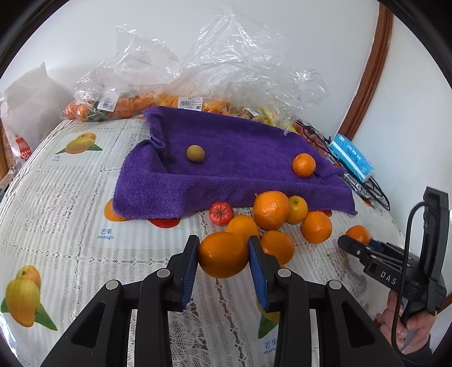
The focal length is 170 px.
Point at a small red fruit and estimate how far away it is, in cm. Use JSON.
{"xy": [220, 212], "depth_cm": 16.7}
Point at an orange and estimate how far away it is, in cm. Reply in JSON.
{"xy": [223, 251], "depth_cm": 9.9}
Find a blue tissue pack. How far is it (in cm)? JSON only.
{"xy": [341, 147], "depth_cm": 41.7}
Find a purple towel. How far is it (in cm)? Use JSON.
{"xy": [248, 159], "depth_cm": 28.1}
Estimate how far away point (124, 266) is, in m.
0.117
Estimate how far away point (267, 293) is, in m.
0.067
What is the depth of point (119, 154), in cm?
20.9
